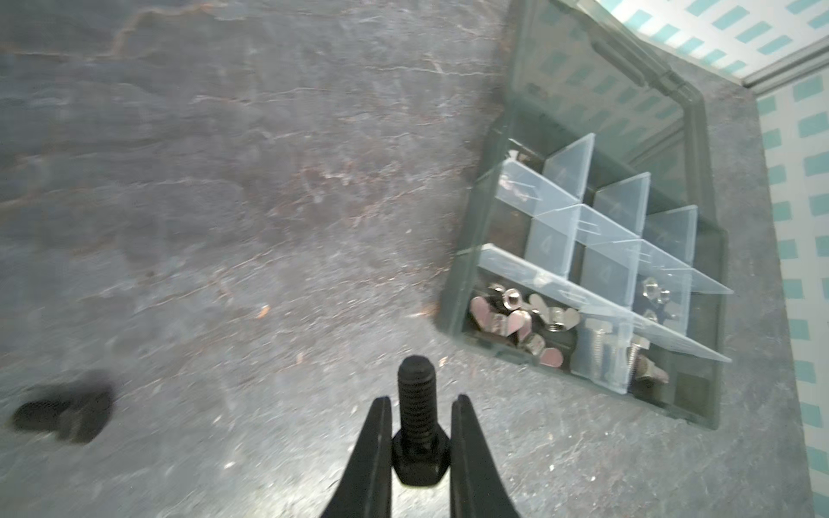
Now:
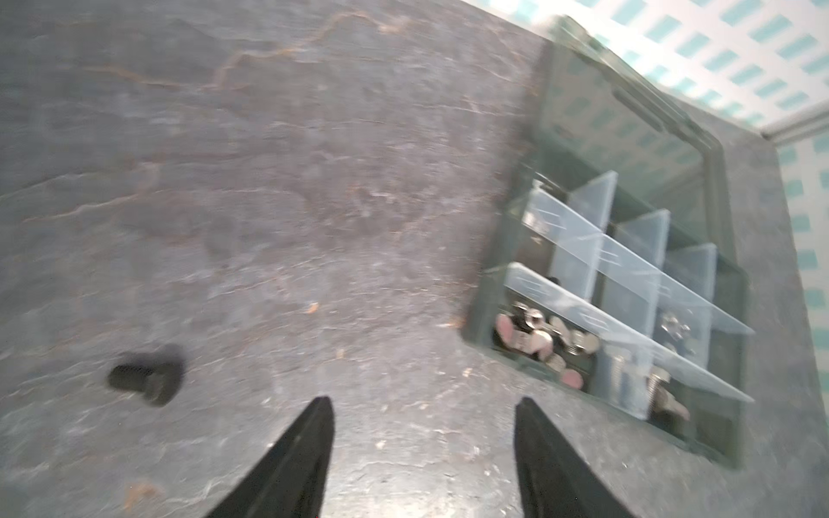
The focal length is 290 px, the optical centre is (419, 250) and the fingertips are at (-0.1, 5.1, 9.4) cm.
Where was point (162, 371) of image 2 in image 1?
[80, 404]
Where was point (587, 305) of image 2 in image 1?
[565, 282]
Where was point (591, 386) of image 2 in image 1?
[572, 361]
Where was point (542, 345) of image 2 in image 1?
[521, 324]
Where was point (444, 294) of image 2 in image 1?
[413, 281]
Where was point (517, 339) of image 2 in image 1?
[494, 322]
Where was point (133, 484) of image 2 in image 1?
out of view
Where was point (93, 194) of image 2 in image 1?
out of view
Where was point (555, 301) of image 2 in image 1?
[533, 279]
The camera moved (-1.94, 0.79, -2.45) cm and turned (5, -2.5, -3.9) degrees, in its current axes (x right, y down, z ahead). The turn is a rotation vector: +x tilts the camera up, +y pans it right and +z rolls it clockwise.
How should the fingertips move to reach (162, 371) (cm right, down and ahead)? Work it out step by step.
In image 1: (80, 404)
Lens distortion: small
Without the rotation = (80, 404) rotated by (-5, 2.5, 3.9) degrees = (84, 406)
Disparity in x = 84 - 162 = -78 px
Pixels from centre = 84 - 419 = -335 px
Depth = (focal length * move right - pixels from centre * move ahead) / disparity = (290 * (-1.94) - (-335) * (-2.45)) / (-78) = (-562.6 - 820.75) / (-78) = -1383.35 / (-78) = 17.7 cm
Right of the camera ≈ -15.8 cm
Down from the camera ≈ 6.9 cm
Offset = (right, down, depth) - fingertips = (-15.8, 6.9, 17.7) - (-0.1, 5.1, 9.4) = (-15.7, 1.8, 8.3) cm
Would the fingertips close on that exact spot? no
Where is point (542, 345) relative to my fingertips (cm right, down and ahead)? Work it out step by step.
In image 1: (521, 324)
Lens distortion: small, but non-square pixels can throw off triangulation
Depth ≈ 26.8 cm
Right of the camera ≈ 11.4 cm
Down from the camera ≈ 8.2 cm
Offset = (right, down, depth) - fingertips = (11.4, 8.2, 26.8) - (-0.1, 5.1, 9.4) = (11.5, 3.1, 17.4) cm
Would the fingertips close on that exact spot? no
